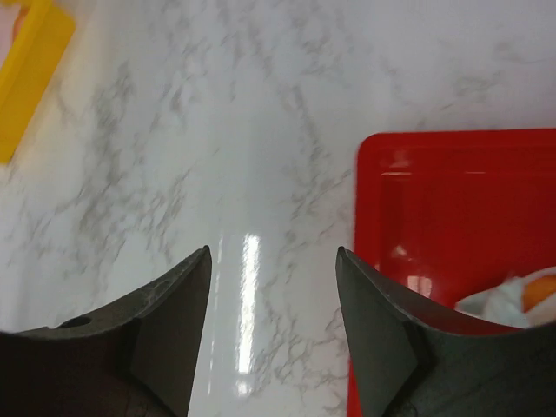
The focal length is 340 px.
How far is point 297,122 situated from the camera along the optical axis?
1.202ft

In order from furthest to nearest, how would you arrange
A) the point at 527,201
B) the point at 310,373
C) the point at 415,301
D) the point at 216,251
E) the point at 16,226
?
1. the point at 16,226
2. the point at 216,251
3. the point at 310,373
4. the point at 527,201
5. the point at 415,301

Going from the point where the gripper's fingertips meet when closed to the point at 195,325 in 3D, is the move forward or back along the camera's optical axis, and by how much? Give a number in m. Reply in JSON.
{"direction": "back", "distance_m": 0.028}

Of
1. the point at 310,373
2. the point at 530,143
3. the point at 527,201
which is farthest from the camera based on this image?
the point at 310,373

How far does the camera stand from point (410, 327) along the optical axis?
0.07 metres

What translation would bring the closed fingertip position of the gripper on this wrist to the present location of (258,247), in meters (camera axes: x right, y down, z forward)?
(-0.017, 0.020, 0.218)

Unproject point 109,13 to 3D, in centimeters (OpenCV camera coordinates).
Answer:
(-21.8, -25.6, 43.9)

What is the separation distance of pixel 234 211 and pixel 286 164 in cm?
7.6

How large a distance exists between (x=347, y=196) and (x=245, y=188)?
0.11 meters

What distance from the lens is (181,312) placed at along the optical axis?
104 millimetres

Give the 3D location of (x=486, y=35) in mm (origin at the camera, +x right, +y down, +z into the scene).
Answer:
(203, -169, 326)

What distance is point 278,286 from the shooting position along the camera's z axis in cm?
35.9

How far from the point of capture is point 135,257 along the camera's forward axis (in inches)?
15.90

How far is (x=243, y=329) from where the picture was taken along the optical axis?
1.198 ft

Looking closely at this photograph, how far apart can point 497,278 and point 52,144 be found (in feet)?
1.77

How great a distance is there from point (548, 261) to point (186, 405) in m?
0.33

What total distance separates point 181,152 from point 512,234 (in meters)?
0.35

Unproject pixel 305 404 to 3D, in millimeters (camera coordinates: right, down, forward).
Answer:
(30, 199, 344)

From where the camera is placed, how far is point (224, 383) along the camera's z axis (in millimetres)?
366

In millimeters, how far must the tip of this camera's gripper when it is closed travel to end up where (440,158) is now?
202

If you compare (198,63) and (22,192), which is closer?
(198,63)

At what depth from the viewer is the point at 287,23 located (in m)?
0.38

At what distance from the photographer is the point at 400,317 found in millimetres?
76

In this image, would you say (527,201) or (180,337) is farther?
(527,201)

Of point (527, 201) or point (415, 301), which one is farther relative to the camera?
point (527, 201)

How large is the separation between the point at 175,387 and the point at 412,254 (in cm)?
27.8

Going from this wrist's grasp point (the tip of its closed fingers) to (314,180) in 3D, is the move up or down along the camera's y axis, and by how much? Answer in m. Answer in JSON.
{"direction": "up", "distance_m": 0.051}
